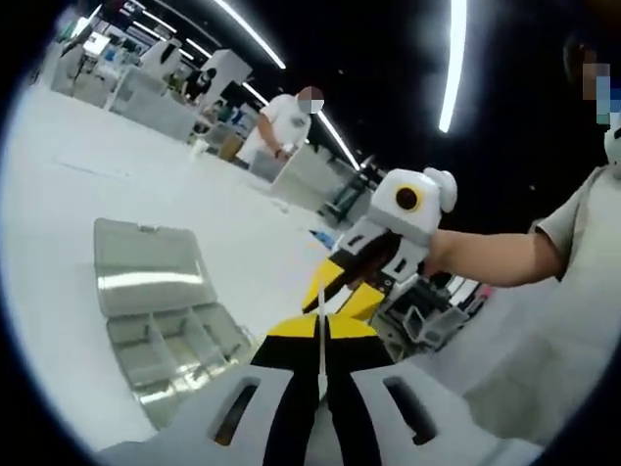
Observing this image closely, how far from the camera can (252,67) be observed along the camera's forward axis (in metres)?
3.605

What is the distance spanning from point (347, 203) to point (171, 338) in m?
2.179

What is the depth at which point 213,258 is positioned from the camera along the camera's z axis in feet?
1.279

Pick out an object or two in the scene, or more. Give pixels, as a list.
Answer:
- thin clear divider (320, 365)

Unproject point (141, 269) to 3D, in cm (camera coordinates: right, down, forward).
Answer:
(-20.3, 4.6, 18.5)

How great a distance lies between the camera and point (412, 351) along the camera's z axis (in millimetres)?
2239

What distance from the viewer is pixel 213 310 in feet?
0.765

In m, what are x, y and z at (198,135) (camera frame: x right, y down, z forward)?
(-1.498, -1.268, 2.241)

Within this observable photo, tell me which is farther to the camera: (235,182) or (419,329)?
(419,329)

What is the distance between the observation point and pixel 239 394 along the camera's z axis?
47 mm

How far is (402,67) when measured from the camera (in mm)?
1770

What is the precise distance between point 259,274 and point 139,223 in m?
0.284

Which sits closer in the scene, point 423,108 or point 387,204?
point 387,204

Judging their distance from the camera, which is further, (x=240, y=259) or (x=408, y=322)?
(x=408, y=322)

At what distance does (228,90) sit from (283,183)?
292.2 centimetres

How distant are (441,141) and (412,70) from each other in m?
1.306

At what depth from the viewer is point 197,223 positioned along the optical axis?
0.446 meters

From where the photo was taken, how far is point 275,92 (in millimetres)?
4076
